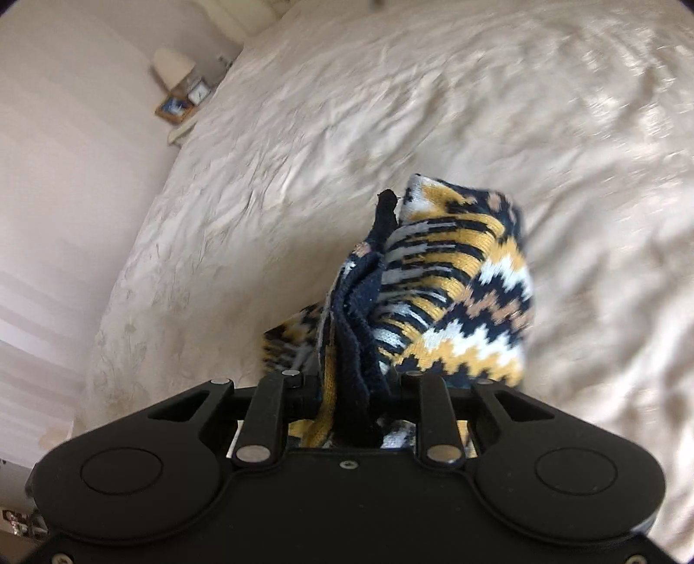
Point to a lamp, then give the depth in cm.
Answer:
(173,65), 121.2 cm

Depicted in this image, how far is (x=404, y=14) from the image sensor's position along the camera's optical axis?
22.80 inches

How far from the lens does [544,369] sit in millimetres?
208

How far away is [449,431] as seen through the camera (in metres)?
0.063

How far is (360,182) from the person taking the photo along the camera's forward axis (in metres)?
0.390

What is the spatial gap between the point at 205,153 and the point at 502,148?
71.2cm

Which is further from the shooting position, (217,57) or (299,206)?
(217,57)

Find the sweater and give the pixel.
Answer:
[456,282]

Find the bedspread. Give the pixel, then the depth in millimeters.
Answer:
(303,129), 522 millimeters

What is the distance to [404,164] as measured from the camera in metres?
0.361

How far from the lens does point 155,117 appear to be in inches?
54.11

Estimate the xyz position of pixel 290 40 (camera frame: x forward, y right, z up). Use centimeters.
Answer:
(86.6, -20.8, 83.8)

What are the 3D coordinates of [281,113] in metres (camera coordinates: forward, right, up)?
(0.600, -0.145, 0.356)

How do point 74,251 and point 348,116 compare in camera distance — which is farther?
point 74,251

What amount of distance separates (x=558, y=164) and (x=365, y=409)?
0.300m

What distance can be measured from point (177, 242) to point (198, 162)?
26.1 centimetres

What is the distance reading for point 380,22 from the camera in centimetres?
61.3

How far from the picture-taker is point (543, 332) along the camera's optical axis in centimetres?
21.9

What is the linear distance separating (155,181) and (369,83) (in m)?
1.404

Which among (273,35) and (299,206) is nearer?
(299,206)
